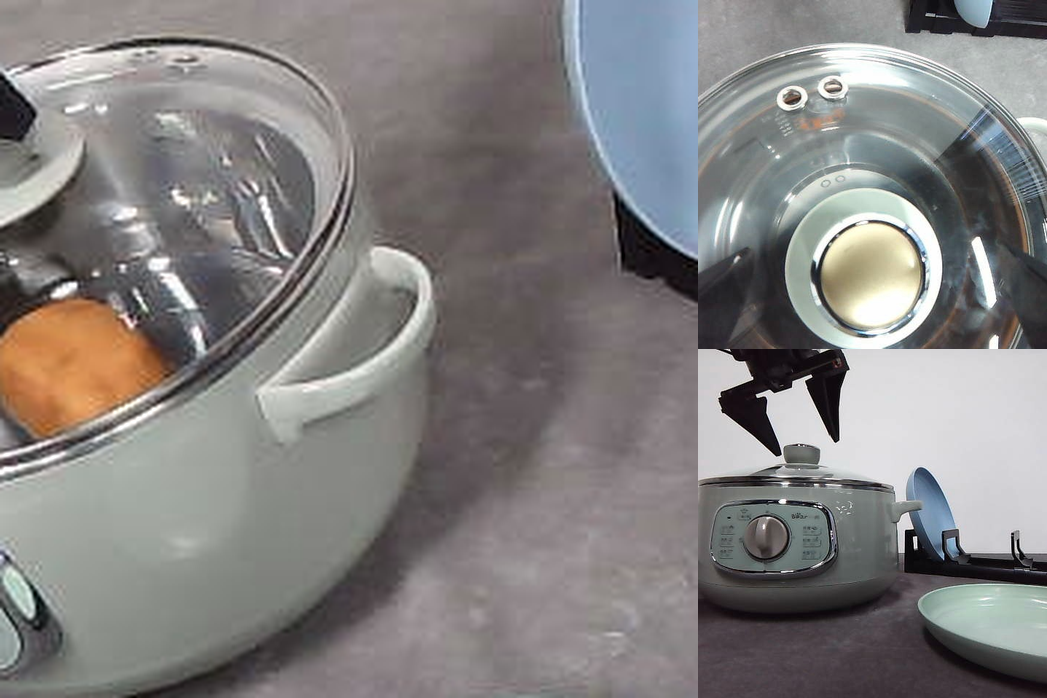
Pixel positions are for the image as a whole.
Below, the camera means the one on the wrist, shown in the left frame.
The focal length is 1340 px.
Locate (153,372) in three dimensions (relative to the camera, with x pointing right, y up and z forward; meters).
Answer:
(-0.071, -0.008, 0.482)

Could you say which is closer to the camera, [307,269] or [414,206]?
[307,269]

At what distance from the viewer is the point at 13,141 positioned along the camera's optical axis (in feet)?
1.464

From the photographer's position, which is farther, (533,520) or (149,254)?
(149,254)

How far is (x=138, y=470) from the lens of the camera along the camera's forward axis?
399 millimetres

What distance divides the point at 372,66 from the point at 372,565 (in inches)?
14.25

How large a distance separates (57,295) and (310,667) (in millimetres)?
194

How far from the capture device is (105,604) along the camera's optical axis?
16.63 inches

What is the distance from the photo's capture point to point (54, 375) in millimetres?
480

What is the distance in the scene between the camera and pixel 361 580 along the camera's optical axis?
1.642 feet

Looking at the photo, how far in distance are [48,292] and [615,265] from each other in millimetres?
244

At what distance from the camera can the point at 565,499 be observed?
0.508 metres

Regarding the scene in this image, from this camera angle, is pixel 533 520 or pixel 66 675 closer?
pixel 66 675

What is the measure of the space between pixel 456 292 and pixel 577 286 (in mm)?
53

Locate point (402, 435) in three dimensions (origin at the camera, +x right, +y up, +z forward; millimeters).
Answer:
(19, -30, 473)

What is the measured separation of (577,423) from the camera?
53.7 cm

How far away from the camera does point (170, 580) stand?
0.425 m
